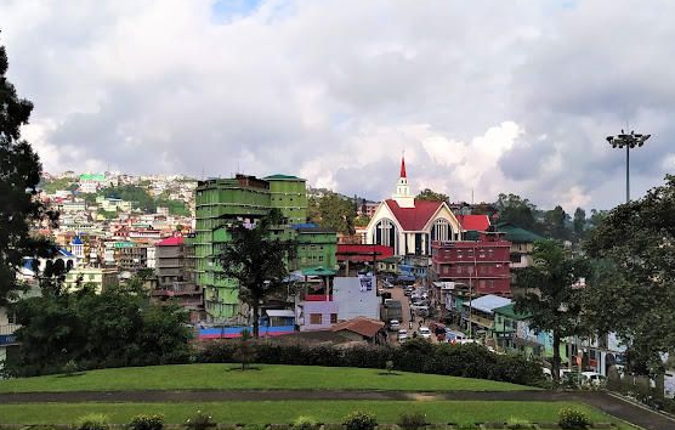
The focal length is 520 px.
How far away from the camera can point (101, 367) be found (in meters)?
17.6

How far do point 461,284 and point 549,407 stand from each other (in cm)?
3697

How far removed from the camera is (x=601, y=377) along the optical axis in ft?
74.2

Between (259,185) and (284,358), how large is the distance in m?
37.1

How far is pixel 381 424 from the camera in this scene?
11.0m

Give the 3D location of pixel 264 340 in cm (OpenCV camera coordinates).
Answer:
(-293, 502, 2083)

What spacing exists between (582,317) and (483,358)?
3.28 meters

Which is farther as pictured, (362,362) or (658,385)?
(362,362)

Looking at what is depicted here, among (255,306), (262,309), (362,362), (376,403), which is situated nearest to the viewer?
(376,403)

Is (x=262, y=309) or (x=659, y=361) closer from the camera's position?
(x=659, y=361)

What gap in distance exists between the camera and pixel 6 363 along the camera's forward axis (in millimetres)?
18779

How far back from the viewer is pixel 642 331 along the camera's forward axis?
13.4 m

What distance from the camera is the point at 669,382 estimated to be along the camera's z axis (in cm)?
2388

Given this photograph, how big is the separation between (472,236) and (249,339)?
1947 inches

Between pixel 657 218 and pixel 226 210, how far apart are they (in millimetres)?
37053

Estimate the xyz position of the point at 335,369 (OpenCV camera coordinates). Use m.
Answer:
(-0.06, 4.94, 16.62)

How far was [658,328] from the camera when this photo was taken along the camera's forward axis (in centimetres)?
1299

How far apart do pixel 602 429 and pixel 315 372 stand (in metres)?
7.99

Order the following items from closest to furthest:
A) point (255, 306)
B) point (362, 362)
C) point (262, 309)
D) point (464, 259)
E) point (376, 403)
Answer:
point (376, 403), point (362, 362), point (255, 306), point (262, 309), point (464, 259)

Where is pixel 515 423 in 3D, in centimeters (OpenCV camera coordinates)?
(373, 437, 1092)

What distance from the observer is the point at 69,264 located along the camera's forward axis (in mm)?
23835

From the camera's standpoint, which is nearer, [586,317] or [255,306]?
[586,317]

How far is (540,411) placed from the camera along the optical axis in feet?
38.9
